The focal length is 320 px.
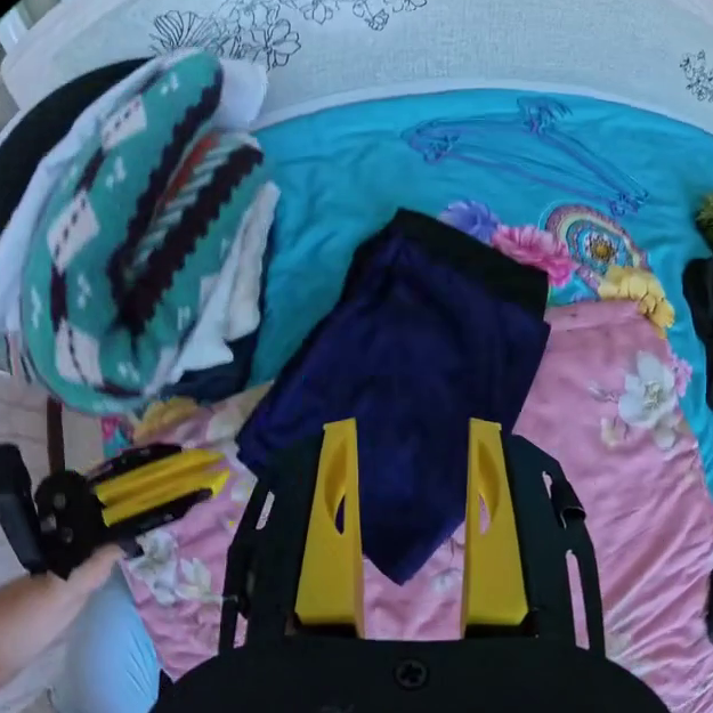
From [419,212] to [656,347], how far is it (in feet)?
1.265

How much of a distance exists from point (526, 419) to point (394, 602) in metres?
0.256

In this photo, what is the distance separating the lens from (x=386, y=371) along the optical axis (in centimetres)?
34.2

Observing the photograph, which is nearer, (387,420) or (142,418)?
(387,420)

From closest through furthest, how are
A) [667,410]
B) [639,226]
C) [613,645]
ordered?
[613,645] → [667,410] → [639,226]

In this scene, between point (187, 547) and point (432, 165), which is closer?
point (187, 547)

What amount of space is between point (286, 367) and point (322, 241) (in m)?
0.196

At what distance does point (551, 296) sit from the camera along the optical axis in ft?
1.238

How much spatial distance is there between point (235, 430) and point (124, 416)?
0.219m

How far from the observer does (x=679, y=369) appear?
309mm

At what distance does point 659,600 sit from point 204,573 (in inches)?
23.40

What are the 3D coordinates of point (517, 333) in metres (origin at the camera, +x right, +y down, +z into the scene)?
(0.180, -0.032, 0.335)

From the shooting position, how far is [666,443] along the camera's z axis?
274mm

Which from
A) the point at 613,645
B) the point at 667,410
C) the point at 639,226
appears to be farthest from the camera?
the point at 639,226

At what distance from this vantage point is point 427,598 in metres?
0.270

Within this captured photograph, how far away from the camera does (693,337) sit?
32.2 centimetres

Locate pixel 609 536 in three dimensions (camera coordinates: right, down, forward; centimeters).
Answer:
(29.2, 19.9, 25.0)

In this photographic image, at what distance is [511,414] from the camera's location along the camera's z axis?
310 millimetres

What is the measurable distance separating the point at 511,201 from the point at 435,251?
0.634 feet

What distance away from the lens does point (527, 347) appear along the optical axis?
1.080ft

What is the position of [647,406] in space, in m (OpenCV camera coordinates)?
(0.370, 0.046, 0.295)

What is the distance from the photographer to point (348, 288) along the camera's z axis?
0.397m

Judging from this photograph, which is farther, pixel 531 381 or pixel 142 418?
pixel 142 418
